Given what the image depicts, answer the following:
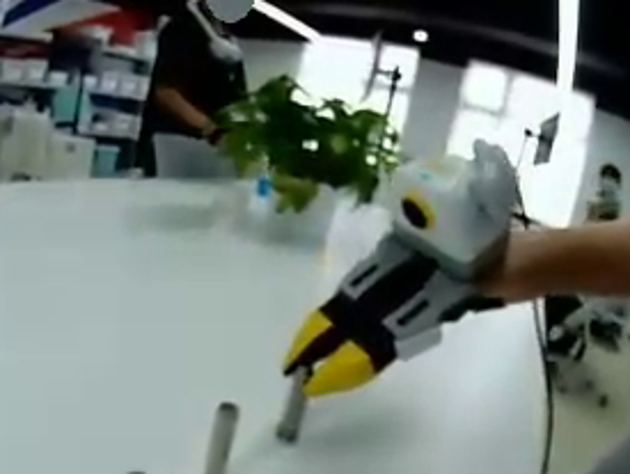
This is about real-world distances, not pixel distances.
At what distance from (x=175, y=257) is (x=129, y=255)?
0.224 feet

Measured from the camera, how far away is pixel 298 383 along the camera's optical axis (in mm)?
307

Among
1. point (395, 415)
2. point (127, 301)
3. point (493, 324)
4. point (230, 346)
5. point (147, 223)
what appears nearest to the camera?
point (395, 415)

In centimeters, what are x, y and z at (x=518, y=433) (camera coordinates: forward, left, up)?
(40.7, -20.0, -17.6)

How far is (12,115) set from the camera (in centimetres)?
227.6

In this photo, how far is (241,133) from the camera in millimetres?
989

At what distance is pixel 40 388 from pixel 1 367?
4.4 centimetres

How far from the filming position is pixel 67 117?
3.585 meters

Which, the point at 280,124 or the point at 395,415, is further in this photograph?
the point at 280,124

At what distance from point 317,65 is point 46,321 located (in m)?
5.232

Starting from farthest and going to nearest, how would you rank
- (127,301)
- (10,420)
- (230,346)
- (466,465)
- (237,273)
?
(237,273), (127,301), (230,346), (466,465), (10,420)

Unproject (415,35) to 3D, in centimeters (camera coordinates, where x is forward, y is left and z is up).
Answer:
(482.8, -109.9, 218.9)

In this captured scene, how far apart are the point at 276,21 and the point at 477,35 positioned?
2.252m

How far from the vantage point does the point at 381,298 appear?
1.112ft

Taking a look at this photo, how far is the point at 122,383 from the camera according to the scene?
0.333 meters

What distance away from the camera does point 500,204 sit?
0.277 meters

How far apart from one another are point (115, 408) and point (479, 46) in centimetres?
509.5

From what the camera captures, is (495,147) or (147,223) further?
(147,223)

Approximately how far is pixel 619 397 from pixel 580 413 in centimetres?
75.1

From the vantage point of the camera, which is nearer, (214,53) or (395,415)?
(395,415)

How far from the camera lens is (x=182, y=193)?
50.07 inches

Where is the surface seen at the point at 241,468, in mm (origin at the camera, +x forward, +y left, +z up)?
(273, 44, -142)

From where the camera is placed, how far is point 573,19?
11.320 feet
